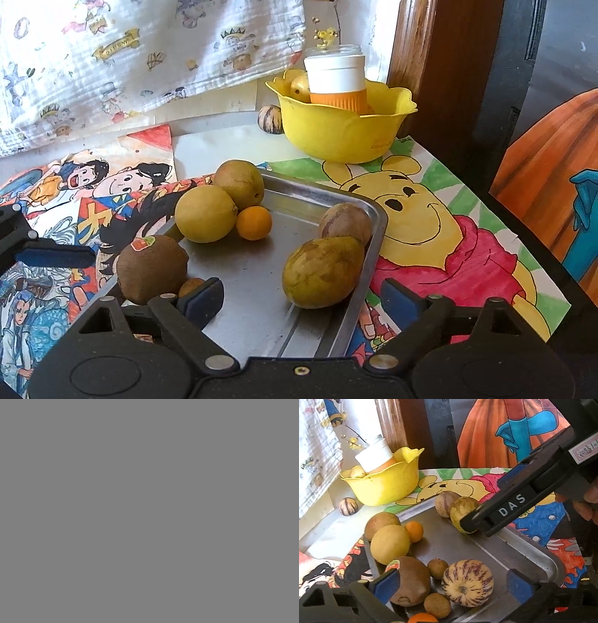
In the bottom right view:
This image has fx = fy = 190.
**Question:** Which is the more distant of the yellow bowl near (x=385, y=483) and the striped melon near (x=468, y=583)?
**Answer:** the yellow bowl

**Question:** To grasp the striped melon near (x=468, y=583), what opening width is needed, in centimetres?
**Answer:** 5.1 cm

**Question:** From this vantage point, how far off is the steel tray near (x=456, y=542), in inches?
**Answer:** 11.4 in

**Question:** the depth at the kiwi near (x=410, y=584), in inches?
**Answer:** 7.4 in

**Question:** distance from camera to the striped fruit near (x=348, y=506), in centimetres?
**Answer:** 42.3 cm

